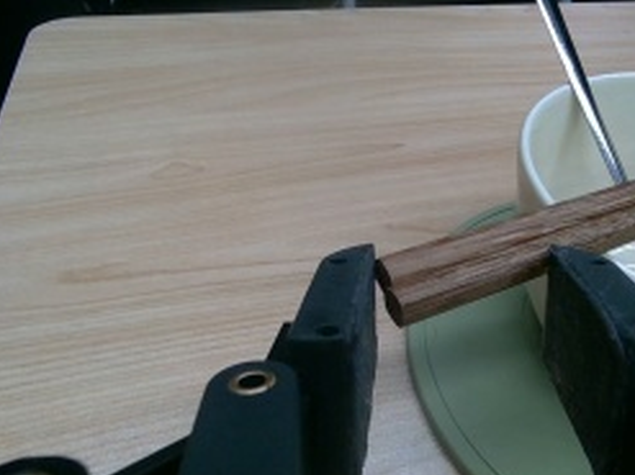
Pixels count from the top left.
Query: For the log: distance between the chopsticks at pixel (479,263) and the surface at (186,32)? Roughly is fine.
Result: 32 centimetres
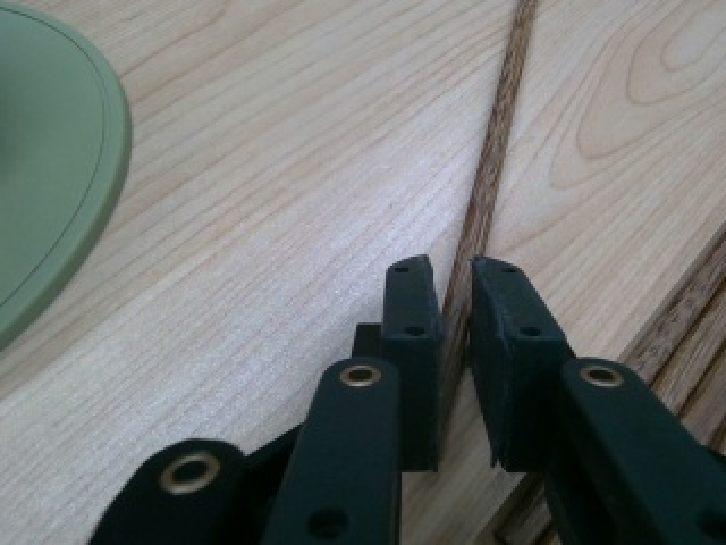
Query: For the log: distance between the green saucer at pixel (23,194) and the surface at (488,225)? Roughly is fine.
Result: 12 centimetres
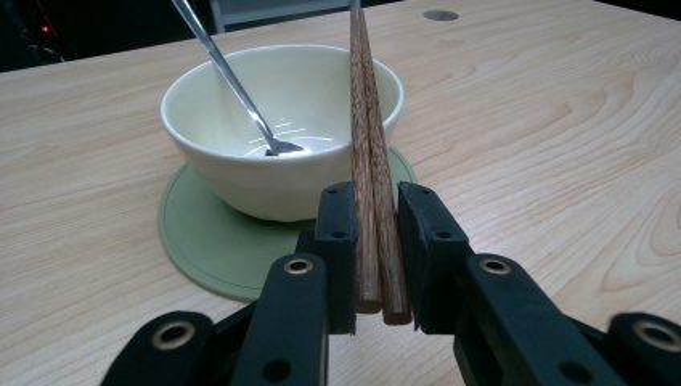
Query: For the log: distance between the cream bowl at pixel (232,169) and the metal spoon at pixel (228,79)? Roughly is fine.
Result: 9 centimetres
